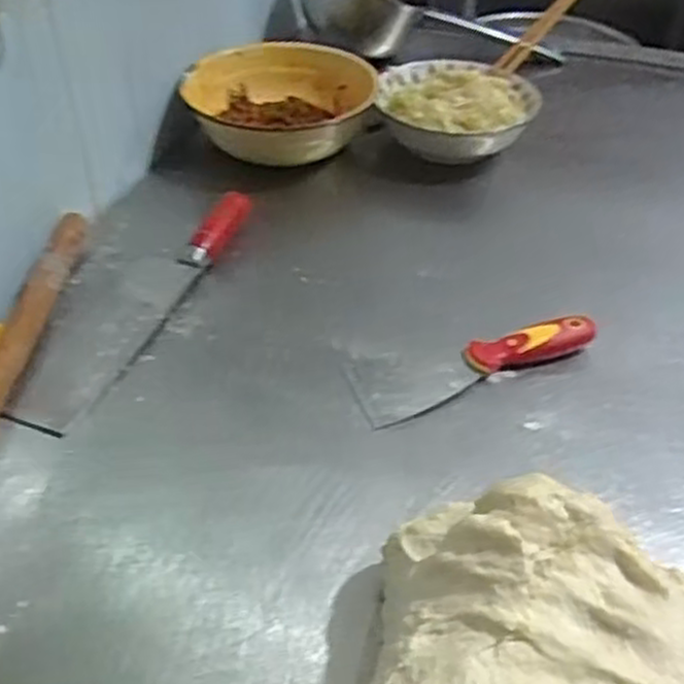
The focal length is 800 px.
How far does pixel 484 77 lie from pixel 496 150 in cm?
9.1

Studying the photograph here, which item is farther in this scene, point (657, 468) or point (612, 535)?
point (657, 468)

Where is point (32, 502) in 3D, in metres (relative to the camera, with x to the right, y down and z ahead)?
(-0.213, 0.110, 0.535)

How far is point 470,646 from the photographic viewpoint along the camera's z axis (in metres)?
0.37

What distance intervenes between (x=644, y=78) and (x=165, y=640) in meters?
0.93

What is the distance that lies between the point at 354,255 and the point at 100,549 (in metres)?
0.37

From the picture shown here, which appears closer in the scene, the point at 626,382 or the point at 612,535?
the point at 612,535

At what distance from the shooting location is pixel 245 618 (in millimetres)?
479

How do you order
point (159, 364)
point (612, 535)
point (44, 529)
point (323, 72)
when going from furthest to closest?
1. point (323, 72)
2. point (159, 364)
3. point (44, 529)
4. point (612, 535)

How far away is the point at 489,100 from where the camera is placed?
87.3 cm

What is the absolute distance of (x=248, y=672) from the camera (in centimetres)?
45.2

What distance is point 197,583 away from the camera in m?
0.49

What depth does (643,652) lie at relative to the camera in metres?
0.36

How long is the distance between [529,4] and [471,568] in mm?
1438

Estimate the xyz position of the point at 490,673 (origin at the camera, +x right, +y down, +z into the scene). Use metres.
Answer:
(0.067, 0.149, 0.357)

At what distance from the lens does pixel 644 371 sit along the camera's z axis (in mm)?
653

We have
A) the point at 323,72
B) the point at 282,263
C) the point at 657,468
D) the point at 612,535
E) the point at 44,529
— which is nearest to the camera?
the point at 612,535

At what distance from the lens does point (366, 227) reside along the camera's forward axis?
78.6 centimetres

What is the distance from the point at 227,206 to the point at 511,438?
34.8 cm

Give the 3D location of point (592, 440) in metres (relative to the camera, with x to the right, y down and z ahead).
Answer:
(0.182, 0.072, 0.588)

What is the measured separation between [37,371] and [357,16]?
0.64 m

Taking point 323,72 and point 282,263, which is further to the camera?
point 323,72

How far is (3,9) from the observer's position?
60.6cm
